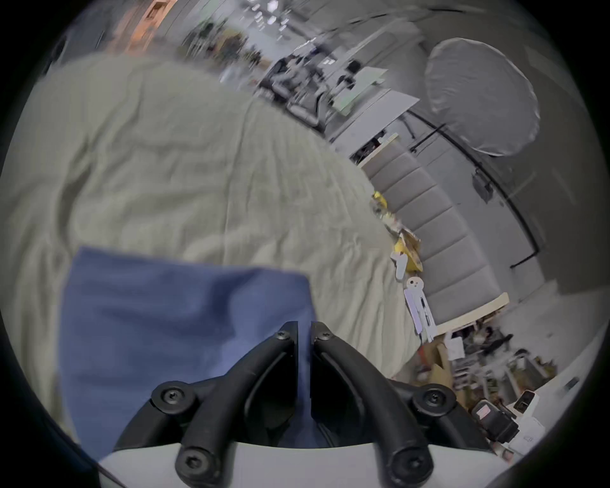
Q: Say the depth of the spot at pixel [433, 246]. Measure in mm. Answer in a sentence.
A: In this image, the depth of the spot at pixel [433, 246] is roughly 726 mm.
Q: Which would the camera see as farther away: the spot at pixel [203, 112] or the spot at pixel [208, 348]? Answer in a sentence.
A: Out of the spot at pixel [203, 112] and the spot at pixel [208, 348], the one further from the camera is the spot at pixel [203, 112].
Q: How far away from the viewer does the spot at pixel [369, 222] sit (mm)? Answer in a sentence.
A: From the lens, the spot at pixel [369, 222] is about 606 mm away.
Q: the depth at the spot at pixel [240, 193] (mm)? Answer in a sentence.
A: In camera coordinates, the spot at pixel [240, 193] has a depth of 241 mm.
